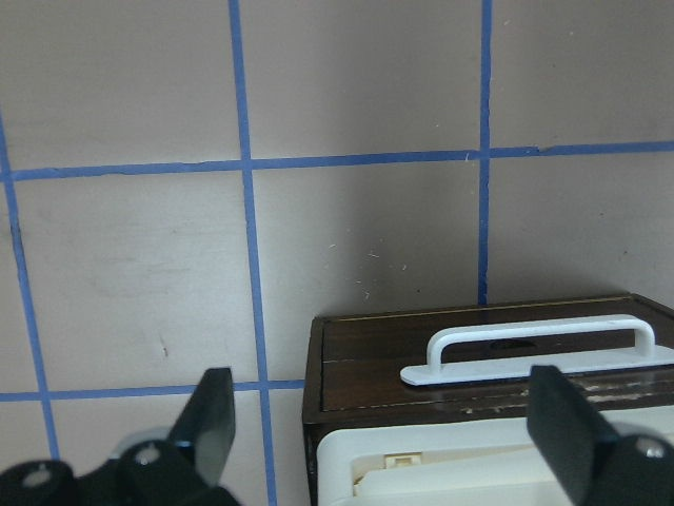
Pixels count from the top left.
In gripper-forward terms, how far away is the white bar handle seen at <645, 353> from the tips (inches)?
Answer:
7.6 in
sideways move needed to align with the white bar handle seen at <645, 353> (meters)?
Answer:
right: 0.203 m
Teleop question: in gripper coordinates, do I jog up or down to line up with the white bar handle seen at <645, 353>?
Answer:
down
